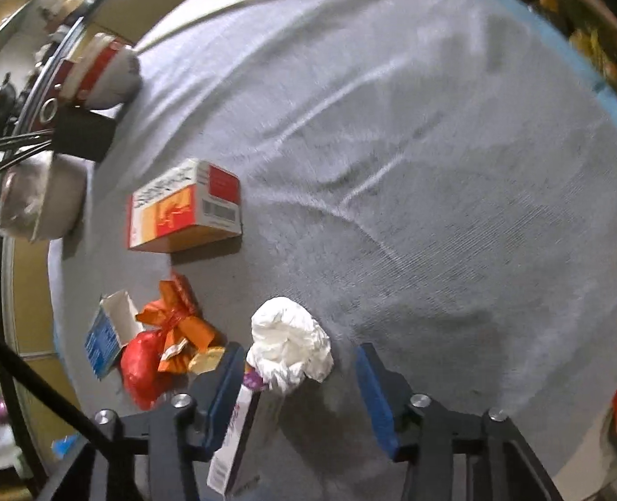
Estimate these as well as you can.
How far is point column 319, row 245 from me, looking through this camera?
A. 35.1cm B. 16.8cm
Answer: B. 16.8cm
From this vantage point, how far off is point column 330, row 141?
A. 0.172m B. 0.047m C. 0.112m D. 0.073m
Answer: A. 0.172m
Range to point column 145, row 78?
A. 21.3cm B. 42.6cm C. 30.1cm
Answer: C. 30.1cm
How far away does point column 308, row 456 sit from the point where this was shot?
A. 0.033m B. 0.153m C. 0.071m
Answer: B. 0.153m
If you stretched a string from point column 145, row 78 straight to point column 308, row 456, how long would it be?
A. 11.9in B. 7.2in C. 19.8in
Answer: C. 19.8in
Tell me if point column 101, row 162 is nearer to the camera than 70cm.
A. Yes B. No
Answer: A. Yes
